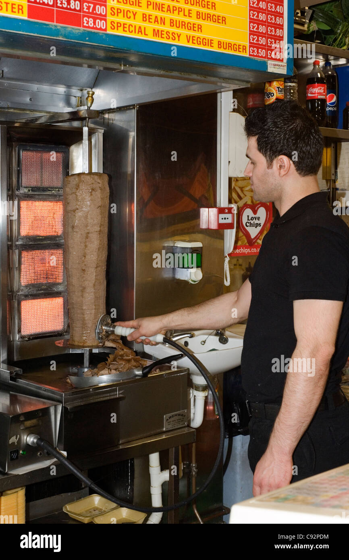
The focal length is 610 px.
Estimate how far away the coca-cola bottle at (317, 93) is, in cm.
353.3
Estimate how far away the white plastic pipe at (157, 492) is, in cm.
267.8
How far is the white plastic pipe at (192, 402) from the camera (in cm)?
305.7
